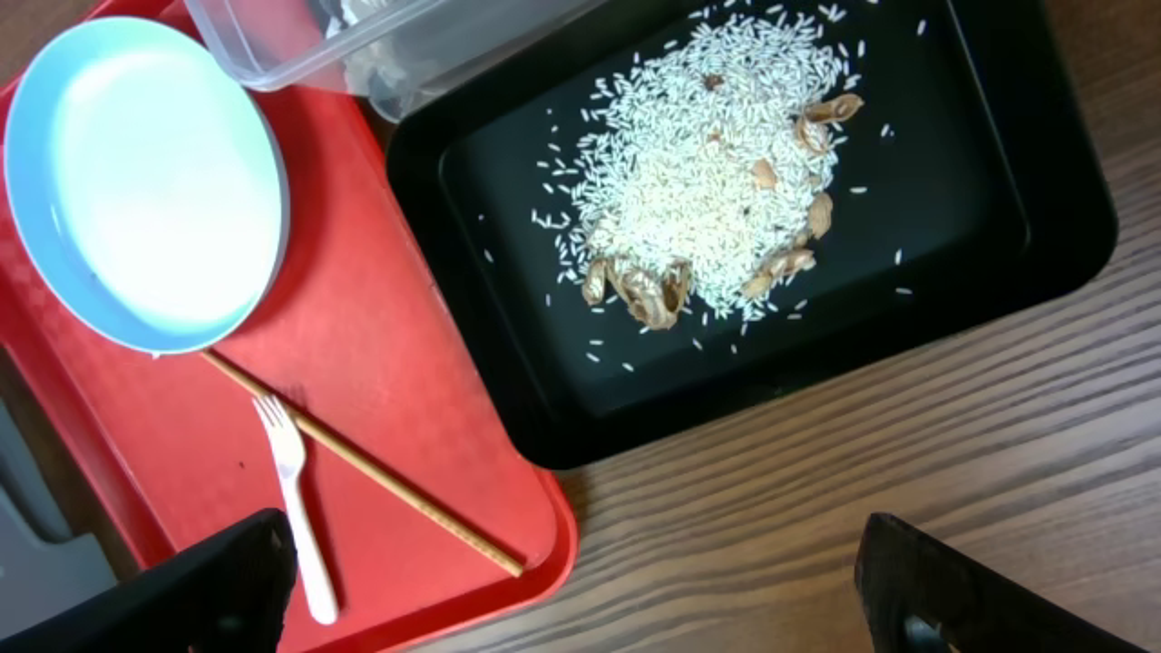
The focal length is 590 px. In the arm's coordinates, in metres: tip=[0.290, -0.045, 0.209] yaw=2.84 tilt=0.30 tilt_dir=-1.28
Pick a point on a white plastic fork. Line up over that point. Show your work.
White plastic fork: at (287, 447)
Going straight down, the gripper lands at: (647, 321)
Error right in the image ≈ -0.219 m
Error up in the image ≈ -0.088 m
Image right, in the arm's axes = (cos(yaw), sin(yaw)) = (cos(2.84), sin(2.84)) = (-0.955, 0.297)
Image up, in the arm's axes = (-sin(yaw), cos(yaw)) = (-0.297, -0.955)
Move = error right × image right + error up × image up = -0.219 × (-0.955, 0.297) + (-0.088) × (-0.297, -0.955) = (0.235, 0.019) m
Target = tip + move = (0.290, -0.045) + (0.235, 0.019) = (0.525, -0.026) m
Distance to move = √(0.235² + 0.019²) = 0.236 m
Lined up before the move (within 0.02 m)? 0.236 ≥ 0.02, so no
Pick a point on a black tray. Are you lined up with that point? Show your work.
Black tray: at (985, 200)
Going straight down, the gripper lands at: (647, 321)
Error right in the image ≈ 0.152 m
Error up in the image ≈ 0.061 m
Image right, in the arm's axes = (cos(yaw), sin(yaw)) = (cos(2.84), sin(2.84)) = (-0.955, 0.297)
Image up, in the arm's axes = (-sin(yaw), cos(yaw)) = (-0.297, -0.955)
Move = error right × image right + error up × image up = 0.152 × (-0.955, 0.297) + 0.061 × (-0.297, -0.955) = (-0.163, -0.013) m
Target = tip + move = (0.290, -0.045) + (-0.163, -0.013) = (0.127, -0.058) m
Distance to move = √((-0.163)² + (-0.013)²) = 0.164 m
Lined up (within 0.02 m)? 0.164 ≥ 0.02, so no
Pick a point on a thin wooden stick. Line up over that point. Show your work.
Thin wooden stick: at (243, 380)
Going straight down, the gripper lands at: (647, 321)
Error right in the image ≈ -0.248 m
Error up in the image ≈ -0.048 m
Image right, in the arm's axes = (cos(yaw), sin(yaw)) = (cos(2.84), sin(2.84)) = (-0.955, 0.297)
Image up, in the arm's axes = (-sin(yaw), cos(yaw)) = (-0.297, -0.955)
Move = error right × image right + error up × image up = -0.248 × (-0.955, 0.297) + (-0.048) × (-0.297, -0.955) = (0.251, -0.028) m
Target = tip + move = (0.290, -0.045) + (0.251, -0.028) = (0.541, -0.073) m
Distance to move = √(0.251² + (-0.028)²) = 0.253 m
Lined up before the move (within 0.02 m)? 0.253 ≥ 0.02, so no
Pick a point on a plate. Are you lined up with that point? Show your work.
Plate: at (142, 162)
Going straight down, the gripper lands at: (647, 321)
Error right in the image ≈ -0.299 m
Error up in the image ≈ 0.083 m
Image right, in the arm's axes = (cos(yaw), sin(yaw)) = (cos(2.84), sin(2.84)) = (-0.955, 0.297)
Image up, in the arm's axes = (-sin(yaw), cos(yaw)) = (-0.297, -0.955)
Move = error right × image right + error up × image up = -0.299 × (-0.955, 0.297) + 0.083 × (-0.297, -0.955) = (0.261, -0.168) m
Target = tip + move = (0.290, -0.045) + (0.261, -0.168) = (0.551, -0.213) m
Distance to move = √(0.261² + (-0.168)²) = 0.310 m
Lined up (within 0.02 m)? 0.310 ≥ 0.02, so no
